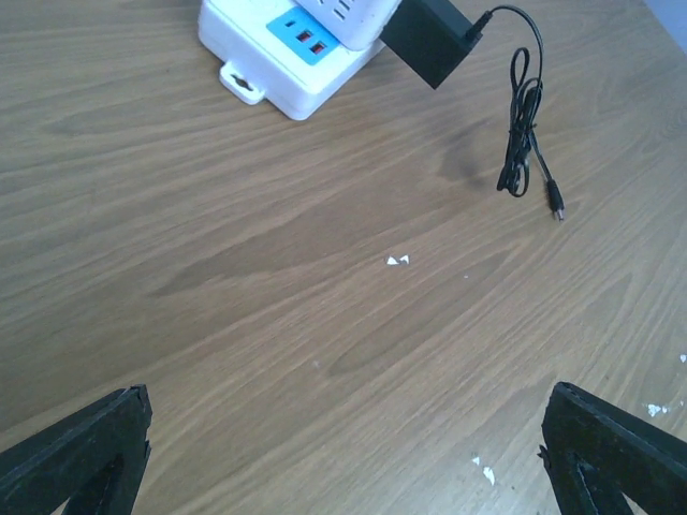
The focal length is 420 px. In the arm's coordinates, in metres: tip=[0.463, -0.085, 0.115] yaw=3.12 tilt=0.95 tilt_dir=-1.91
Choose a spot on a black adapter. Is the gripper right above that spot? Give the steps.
Black adapter: pixel (427, 32)
Going straight down, the gripper lands at: (251, 435)
Gap right in the picture: about 0.070 m
Gap up in the picture: about 0.213 m
Picture right, in the arm's axes = (cos(yaw), sin(yaw)) = (cos(3.12), sin(3.12)) = (-1.000, 0.022)
Picture up, in the arm's axes = (-sin(yaw), cos(yaw)) = (-0.022, -1.000)
Move = gap right * picture right + gap up * picture up = 0.070 * (-1.000, 0.022) + 0.213 * (-0.022, -1.000) = (-0.075, -0.211) m
Goal = tip + move = (0.463, -0.085) + (-0.075, -0.211) = (0.388, -0.296) m
Length of the move = sqrt((-0.075)^2 + (-0.211)^2) = 0.224 m
Lined up (within 0.02 m)? 0.224 >= 0.02, so no
